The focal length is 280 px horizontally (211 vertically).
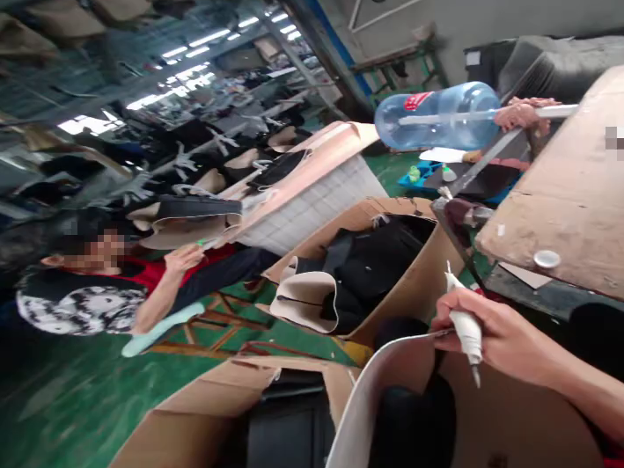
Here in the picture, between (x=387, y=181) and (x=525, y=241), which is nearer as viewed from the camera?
(x=525, y=241)

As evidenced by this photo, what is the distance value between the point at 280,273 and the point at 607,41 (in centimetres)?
166.9

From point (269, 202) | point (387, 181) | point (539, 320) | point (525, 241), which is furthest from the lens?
point (387, 181)

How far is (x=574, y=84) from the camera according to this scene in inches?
22.54

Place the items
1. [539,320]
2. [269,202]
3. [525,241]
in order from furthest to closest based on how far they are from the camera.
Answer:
1. [269,202]
2. [539,320]
3. [525,241]

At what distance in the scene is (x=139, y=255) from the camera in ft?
6.040

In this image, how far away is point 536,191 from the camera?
0.382 metres

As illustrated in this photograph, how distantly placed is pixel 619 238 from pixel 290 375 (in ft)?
2.661

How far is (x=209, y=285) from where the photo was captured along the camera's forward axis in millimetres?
1269

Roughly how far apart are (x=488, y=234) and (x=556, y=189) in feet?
0.519

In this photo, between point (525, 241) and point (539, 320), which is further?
point (539, 320)

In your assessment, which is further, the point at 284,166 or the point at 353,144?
the point at 284,166

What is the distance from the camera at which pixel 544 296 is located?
72.5 centimetres

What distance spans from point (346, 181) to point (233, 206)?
0.486 metres

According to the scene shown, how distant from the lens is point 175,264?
103.6 centimetres

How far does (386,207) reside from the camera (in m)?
1.143

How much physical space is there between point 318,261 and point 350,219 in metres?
0.269

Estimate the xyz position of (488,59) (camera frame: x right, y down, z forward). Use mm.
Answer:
(930, -1267, 1161)

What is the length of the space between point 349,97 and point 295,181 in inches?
65.96

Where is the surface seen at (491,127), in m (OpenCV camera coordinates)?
(0.510, -0.412, 0.653)

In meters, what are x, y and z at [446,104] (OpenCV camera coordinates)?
(0.354, -0.472, 0.635)

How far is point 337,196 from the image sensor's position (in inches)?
50.26

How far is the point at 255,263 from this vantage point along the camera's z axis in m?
1.282
